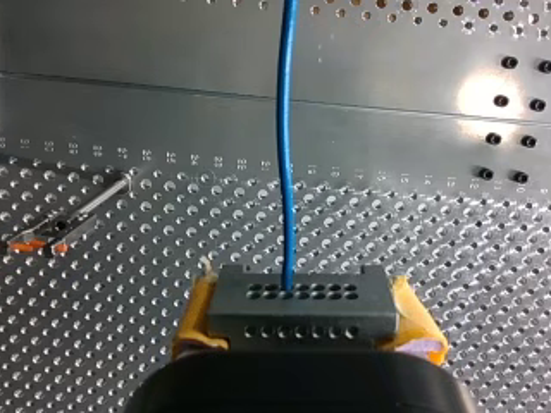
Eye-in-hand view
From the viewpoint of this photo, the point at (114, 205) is 454 mm away.
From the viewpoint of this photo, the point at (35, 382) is 506 mm away.
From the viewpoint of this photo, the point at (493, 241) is 454 mm away.
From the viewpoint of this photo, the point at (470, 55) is 411 mm away.
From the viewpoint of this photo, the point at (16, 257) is 470 mm away.
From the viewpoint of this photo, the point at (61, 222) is 329 mm away.
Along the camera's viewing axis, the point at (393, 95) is 421 mm out.
